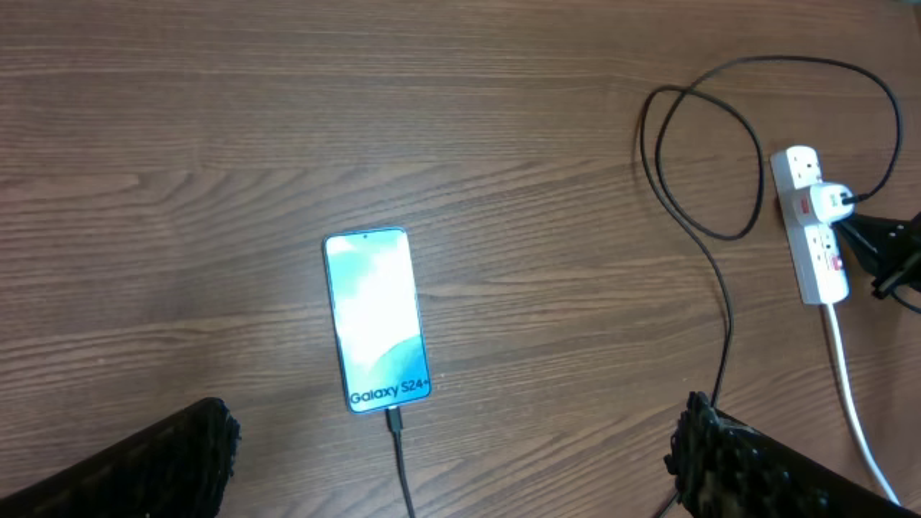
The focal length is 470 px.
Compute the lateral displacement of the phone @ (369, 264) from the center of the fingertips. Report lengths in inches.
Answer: 3.3 left
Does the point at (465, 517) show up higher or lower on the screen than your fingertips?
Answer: lower
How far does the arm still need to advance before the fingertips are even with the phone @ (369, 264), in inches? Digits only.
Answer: 12.1
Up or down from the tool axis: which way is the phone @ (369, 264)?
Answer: down
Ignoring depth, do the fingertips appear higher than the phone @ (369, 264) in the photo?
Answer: no
